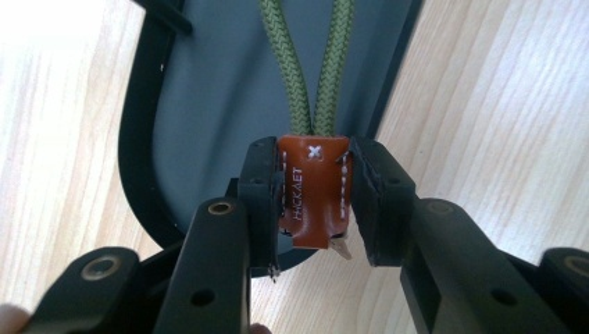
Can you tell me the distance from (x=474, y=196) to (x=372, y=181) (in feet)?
0.507

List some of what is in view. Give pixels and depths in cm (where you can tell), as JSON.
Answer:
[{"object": "tray floor", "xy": [207, 105], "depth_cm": 21.1}, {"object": "brown leather tag", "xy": [314, 192], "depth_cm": 10.2}, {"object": "green braided cord", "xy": [328, 74]}]

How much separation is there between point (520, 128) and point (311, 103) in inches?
5.37

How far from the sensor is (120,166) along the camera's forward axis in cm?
18.6

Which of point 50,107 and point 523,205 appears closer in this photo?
point 523,205

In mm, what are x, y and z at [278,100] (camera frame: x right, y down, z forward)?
(-11, -45, 206)

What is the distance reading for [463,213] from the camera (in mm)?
75

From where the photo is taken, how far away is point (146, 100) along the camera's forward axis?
201 mm

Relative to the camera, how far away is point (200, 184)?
0.718 ft

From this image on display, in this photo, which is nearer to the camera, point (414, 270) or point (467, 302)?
point (467, 302)

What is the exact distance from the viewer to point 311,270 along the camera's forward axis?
220mm

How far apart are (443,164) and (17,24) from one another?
31.8cm

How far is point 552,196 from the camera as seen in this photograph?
0.198 metres

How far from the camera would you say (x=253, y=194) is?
8.0cm

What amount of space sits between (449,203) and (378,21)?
154 millimetres

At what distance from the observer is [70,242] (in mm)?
236

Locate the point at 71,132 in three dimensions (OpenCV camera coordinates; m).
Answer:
(-0.167, -0.026, 0.224)

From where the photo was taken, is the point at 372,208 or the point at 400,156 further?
the point at 400,156
